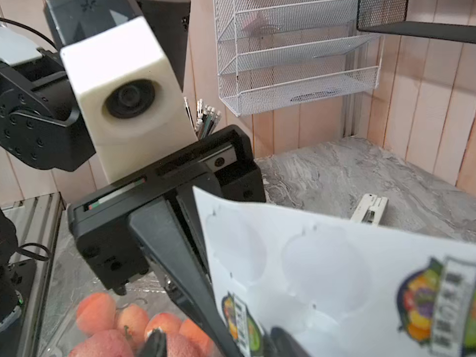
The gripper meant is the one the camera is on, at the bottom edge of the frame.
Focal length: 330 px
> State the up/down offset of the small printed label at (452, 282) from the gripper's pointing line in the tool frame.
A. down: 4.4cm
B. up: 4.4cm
B
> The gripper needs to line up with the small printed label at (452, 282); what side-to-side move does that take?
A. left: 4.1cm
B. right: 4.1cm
B
